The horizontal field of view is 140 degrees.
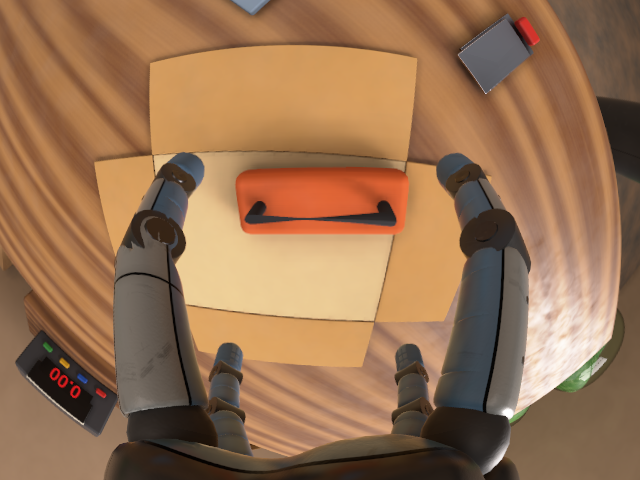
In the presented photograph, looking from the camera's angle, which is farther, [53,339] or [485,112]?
[53,339]

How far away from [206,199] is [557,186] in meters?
0.356

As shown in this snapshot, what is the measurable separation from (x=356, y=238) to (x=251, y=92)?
0.489ft

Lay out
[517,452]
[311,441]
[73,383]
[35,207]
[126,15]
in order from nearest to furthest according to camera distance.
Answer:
1. [126,15]
2. [35,207]
3. [311,441]
4. [73,383]
5. [517,452]

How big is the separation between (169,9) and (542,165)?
0.377 m

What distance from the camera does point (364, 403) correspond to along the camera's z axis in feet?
1.196

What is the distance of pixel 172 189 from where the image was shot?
0.255 ft

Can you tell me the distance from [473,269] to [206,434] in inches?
2.69

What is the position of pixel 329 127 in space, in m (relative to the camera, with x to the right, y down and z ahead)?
(0.007, -0.084, 0.185)

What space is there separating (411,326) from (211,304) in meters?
0.229

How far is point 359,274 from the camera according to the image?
245 millimetres

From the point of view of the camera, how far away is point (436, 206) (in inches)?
8.27

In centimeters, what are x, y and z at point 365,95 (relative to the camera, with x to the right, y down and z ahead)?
(3.4, -10.7, 17.2)

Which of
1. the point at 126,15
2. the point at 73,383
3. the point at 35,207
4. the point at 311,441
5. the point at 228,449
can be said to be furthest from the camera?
the point at 73,383

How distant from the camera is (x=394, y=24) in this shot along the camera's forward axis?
147 millimetres

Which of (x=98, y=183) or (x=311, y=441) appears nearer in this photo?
(x=98, y=183)

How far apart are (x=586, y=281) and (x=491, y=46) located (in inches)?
14.66

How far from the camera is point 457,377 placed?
4.1cm

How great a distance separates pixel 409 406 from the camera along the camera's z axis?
0.109 meters

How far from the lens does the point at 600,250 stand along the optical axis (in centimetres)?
22.9

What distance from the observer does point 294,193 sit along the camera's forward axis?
183 mm

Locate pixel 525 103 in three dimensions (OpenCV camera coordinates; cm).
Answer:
(18.7, -12.5, 16.4)
